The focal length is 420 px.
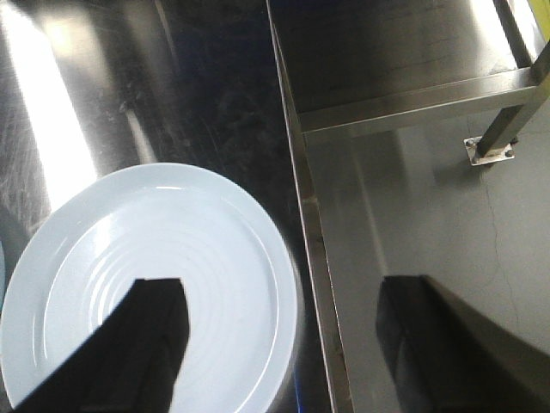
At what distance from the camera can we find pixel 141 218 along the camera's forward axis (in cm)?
28.7

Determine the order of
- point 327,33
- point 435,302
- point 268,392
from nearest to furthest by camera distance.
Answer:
point 435,302 → point 268,392 → point 327,33

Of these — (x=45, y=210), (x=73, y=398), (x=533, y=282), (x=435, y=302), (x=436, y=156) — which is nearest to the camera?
(x=73, y=398)

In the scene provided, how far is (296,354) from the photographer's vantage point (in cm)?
24.7

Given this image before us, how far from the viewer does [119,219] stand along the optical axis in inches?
11.34

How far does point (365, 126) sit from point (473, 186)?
462mm

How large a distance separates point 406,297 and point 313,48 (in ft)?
2.54

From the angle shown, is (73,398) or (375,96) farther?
(375,96)

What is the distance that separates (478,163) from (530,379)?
1.01 meters

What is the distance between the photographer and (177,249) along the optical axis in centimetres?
27.7

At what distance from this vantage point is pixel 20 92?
13.98 inches

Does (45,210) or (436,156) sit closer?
(45,210)

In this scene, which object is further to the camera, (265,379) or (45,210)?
(45,210)

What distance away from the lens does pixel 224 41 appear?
0.33 meters

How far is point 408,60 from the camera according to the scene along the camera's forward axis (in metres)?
0.77

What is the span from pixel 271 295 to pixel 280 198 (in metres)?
0.06

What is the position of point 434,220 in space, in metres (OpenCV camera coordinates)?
(0.378, 0.076, 1.036)

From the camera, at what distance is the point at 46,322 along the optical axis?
0.898 feet

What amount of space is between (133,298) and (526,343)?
3.27 inches

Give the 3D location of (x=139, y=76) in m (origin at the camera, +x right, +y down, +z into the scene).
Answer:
(-0.107, -0.088, 0.338)

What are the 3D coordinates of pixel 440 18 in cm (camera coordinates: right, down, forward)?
(29.6, -30.8, 78.8)

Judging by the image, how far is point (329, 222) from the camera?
3.573 feet

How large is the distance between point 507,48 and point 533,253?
1.566 ft
